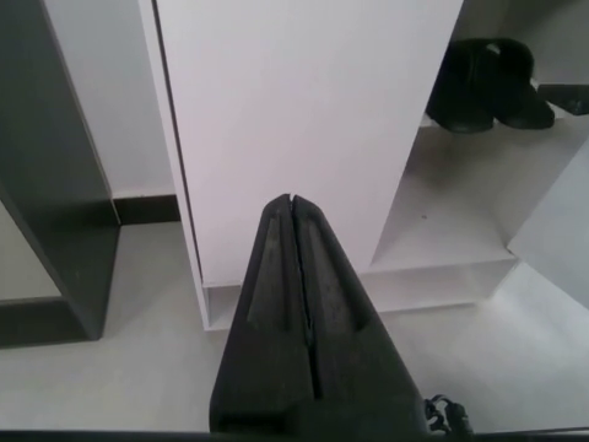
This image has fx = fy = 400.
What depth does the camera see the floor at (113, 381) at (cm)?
46.5 cm
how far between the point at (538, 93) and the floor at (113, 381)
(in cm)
55.7 cm
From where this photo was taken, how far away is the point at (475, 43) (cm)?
43.8 cm
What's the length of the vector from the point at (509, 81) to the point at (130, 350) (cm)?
52.9 cm
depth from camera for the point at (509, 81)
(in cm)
42.8 cm
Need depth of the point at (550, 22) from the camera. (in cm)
43.5 cm
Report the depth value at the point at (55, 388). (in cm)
45.0 cm
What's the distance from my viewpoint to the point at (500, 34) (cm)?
50.5 cm
